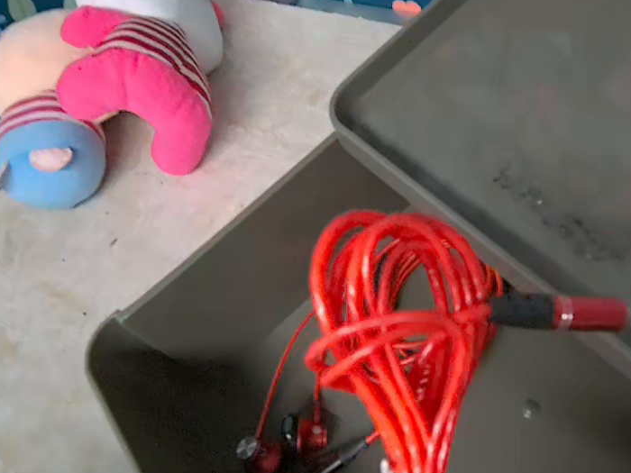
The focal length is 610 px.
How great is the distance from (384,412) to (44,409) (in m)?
0.442

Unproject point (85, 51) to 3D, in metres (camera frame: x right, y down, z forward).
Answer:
(-0.178, -0.135, 0.530)

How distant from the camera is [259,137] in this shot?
544mm

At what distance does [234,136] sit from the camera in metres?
0.557

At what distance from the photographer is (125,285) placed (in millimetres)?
505

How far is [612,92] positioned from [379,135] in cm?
6.9

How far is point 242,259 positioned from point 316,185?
3.5cm

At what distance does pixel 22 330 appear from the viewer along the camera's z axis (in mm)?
522

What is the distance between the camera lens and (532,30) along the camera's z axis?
193mm

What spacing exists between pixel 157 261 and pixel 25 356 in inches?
4.82

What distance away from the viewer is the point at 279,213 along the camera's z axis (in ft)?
0.685

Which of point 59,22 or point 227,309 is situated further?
point 59,22

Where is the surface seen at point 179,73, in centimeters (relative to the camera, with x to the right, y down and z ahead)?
(-9.8, -11.3, 49.2)

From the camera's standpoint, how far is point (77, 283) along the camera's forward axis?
0.528m

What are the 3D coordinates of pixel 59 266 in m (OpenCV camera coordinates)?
(-0.211, 0.026, 0.547)

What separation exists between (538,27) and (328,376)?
0.147m

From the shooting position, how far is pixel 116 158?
23.56 inches

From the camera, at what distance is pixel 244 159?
0.535 metres

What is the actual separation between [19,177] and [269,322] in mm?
373
